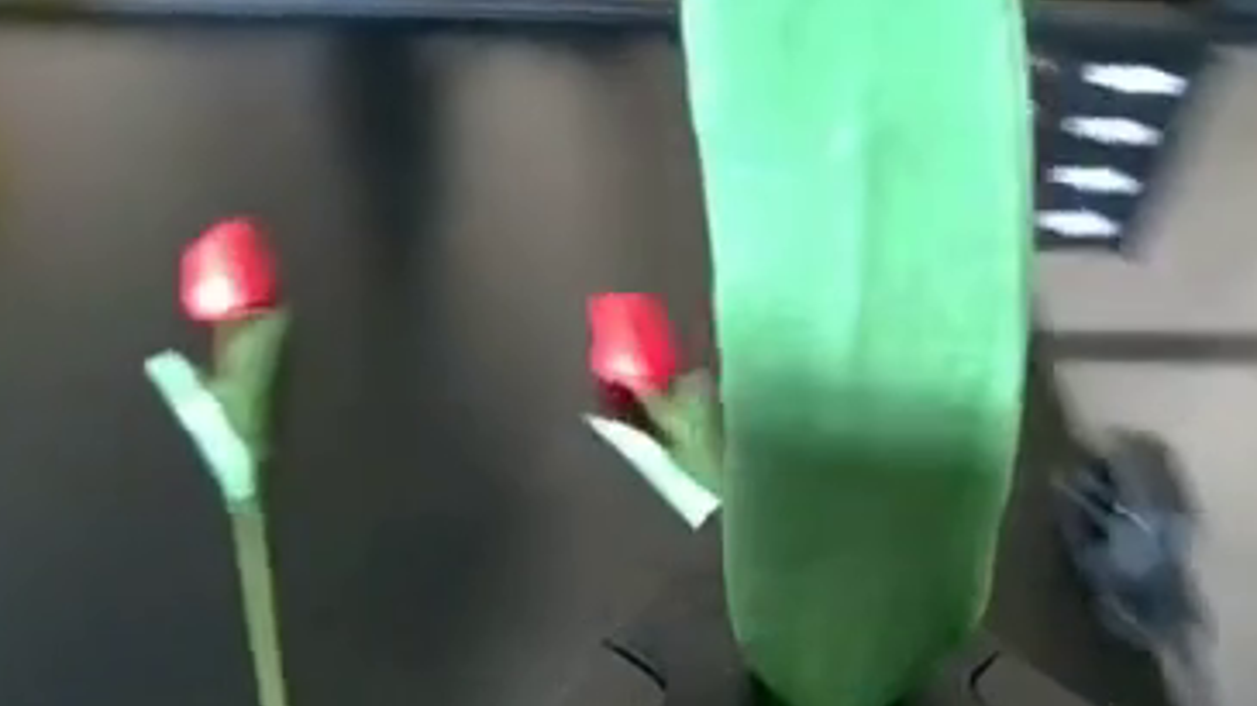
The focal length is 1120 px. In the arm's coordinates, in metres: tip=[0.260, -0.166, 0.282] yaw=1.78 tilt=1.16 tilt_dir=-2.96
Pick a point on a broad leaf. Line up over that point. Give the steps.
Broad leaf: pixel (859, 260)
Spot straight below the gripper: (778, 565)
Offset right in the picture ~ -0.002 m
Offset up in the picture ~ -0.012 m (measured parallel to the ground, though from here the point appears above the landing spot)
Picture right, in the arm's axes = (cos(yaw), sin(yaw)) = (cos(1.78), sin(1.78)) = (-0.208, 0.978)
Picture up, in the arm's axes = (-sin(yaw), cos(yaw)) = (-0.978, -0.208)
Move = offset right * picture right + offset up * picture up = -0.002 * (-0.208, 0.978) + (-0.012) * (-0.978, -0.208) = (0.012, 0.001) m
Target = tip + move = (0.260, -0.166) + (0.012, 0.001) = (0.272, -0.165) m
Length of the move = sqrt(0.012**2 + 0.001**2) = 0.012 m
Lined up to begin with (within 0.02 m)? 0.012 < 0.02, so yes
